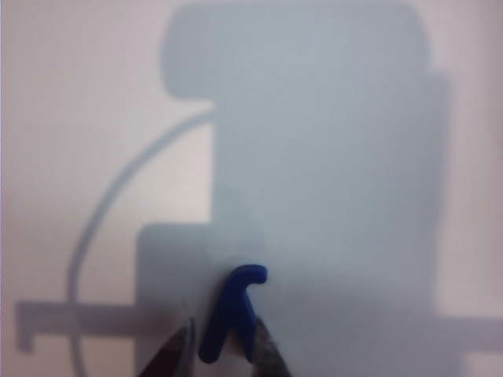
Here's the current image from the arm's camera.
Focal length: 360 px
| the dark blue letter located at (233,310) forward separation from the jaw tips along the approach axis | 2 centimeters |
